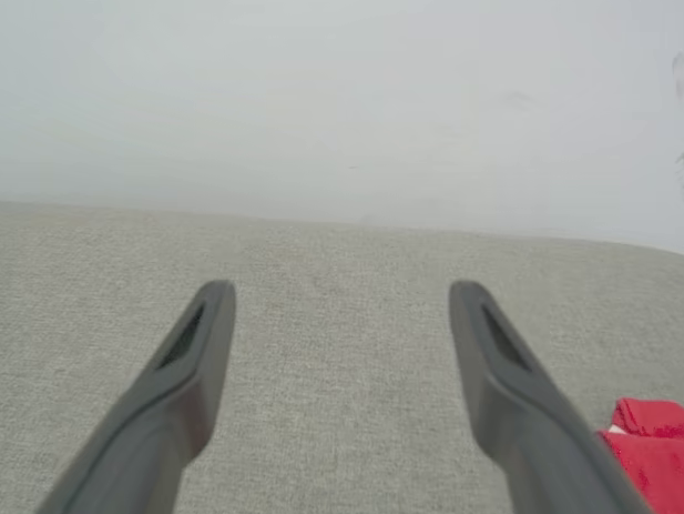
Does point (123,128) sit beyond the 0.78 m mark from the camera? Write 1 for yes and 0 for no.
0
Please tell me the depth of point (62,192) as seen from the camera.
about 0.648 m
Which is further off, point (377,162) or point (590,476)?
point (377,162)
When you look at this picture and think about how far things are from the camera, which would you say is nearer, point (541,177) or point (246,375)?
point (246,375)
How much distance separates the camera from point (304,356)?
about 0.311 m
Please determine how far apart point (377,162) and point (541,177) are.
about 0.184 m
